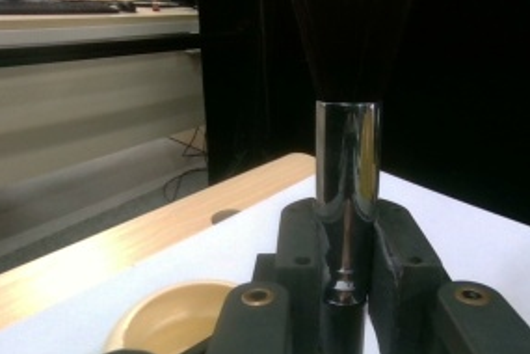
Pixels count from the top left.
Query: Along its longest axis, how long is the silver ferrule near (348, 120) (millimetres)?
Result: 43 mm
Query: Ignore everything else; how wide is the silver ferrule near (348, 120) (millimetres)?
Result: 13 mm
